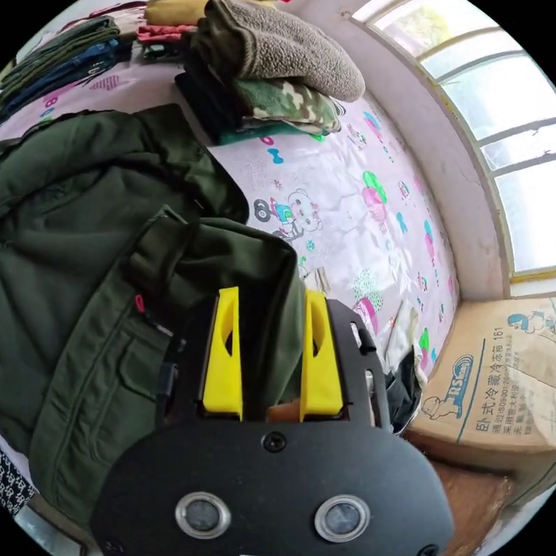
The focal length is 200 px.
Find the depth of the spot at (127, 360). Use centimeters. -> About 23.7 cm.
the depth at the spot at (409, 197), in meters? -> The depth is 0.985 m.
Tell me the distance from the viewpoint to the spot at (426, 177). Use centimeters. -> Its depth is about 132.6 cm.
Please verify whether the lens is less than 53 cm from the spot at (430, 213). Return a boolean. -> False
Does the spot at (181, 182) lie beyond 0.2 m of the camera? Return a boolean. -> True
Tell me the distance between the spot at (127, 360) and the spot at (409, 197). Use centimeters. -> Close to 141.8 cm.
